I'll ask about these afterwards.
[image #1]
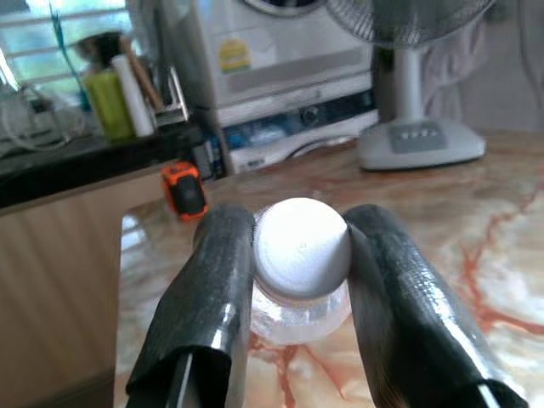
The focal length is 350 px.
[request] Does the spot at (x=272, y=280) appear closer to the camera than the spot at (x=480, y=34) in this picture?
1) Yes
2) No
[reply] 1
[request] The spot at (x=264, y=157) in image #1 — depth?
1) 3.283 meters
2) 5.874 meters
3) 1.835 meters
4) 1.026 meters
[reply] 4
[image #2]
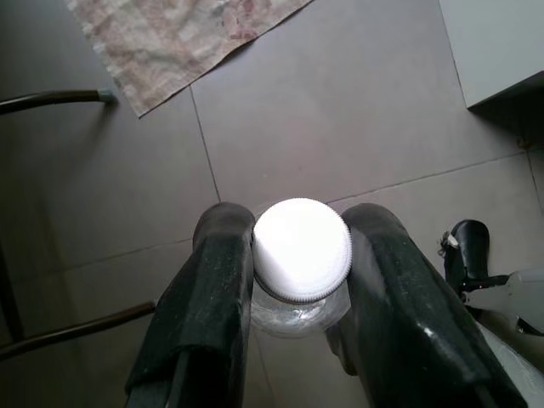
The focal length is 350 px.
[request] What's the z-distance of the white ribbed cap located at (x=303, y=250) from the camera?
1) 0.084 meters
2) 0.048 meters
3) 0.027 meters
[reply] 1
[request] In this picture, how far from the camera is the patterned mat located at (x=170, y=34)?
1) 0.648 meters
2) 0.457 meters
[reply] 1
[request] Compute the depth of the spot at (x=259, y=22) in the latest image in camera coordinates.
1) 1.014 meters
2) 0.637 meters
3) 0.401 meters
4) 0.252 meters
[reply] 2
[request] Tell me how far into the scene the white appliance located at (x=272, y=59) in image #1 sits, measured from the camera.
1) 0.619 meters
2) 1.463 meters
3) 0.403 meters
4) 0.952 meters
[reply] 4
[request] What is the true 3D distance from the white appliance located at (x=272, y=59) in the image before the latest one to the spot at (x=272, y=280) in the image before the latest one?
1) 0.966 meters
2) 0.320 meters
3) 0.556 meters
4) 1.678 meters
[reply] 1
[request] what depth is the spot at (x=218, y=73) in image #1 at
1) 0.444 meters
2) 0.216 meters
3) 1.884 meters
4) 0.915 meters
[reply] 4
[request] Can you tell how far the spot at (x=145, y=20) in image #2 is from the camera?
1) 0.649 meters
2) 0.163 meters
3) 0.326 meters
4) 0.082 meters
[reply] 1
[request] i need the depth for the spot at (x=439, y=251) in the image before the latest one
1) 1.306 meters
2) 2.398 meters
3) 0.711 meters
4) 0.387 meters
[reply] 4
